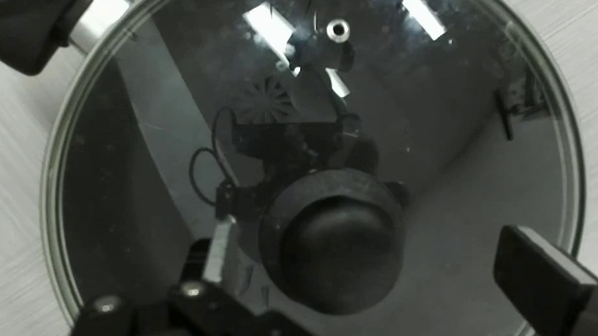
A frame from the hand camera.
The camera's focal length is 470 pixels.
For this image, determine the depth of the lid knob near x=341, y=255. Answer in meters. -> 0.168 m.
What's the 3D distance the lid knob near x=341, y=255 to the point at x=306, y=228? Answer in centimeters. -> 1.6 cm.
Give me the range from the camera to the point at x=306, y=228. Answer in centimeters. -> 16.8 cm.
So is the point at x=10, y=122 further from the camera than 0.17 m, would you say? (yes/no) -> Yes.
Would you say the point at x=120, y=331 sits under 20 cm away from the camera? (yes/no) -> Yes.
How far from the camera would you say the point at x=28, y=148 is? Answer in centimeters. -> 30.2 cm.
